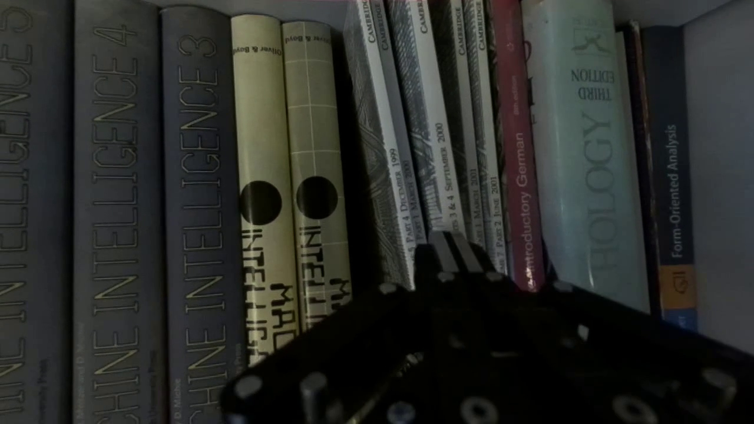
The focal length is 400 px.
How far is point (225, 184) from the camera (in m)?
0.210
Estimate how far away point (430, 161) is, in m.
0.175
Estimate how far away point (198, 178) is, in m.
0.205
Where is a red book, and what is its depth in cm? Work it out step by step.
Location: (516, 130)
Edge pixels: (503, 146), (532, 144)
Apparent size = sqrt((532 - 503)^2 + (146 - 144)^2) = 29 px
Physical size: about 1.4 cm
Depth = focal length * physical size / apparent size = 400 * 1.4 / 29 = 19.3 cm
